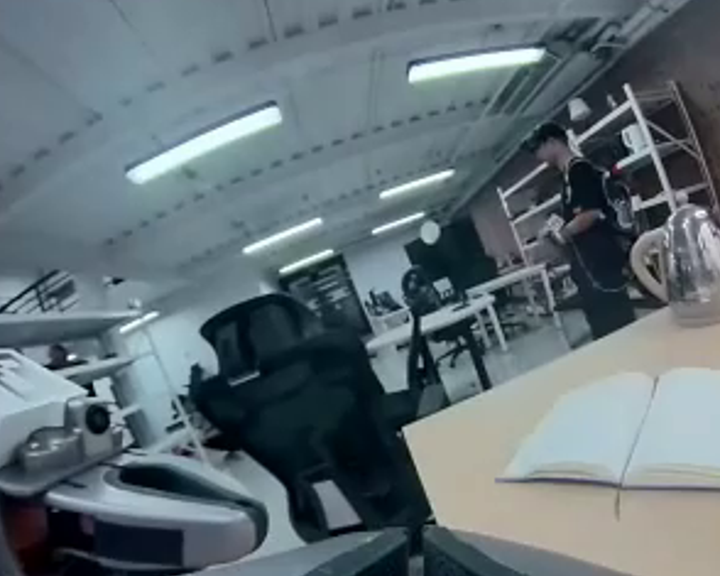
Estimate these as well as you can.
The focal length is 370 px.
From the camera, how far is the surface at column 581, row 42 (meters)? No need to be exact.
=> The camera is 2.98 meters from the surface at column 581, row 42.
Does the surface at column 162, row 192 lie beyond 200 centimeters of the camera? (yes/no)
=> yes
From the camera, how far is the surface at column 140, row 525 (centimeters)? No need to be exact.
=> I'd estimate 14 centimeters.
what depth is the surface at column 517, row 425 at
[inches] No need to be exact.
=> Estimated at 18 inches.
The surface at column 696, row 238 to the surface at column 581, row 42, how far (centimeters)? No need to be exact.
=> Approximately 374 centimeters.
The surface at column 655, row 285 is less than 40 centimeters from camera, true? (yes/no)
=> no
